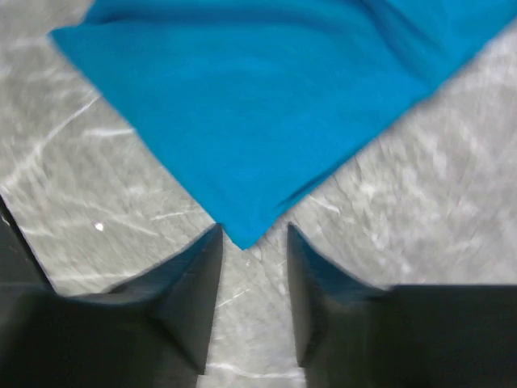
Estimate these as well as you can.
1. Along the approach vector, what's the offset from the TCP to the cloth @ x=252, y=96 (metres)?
0.130 m.
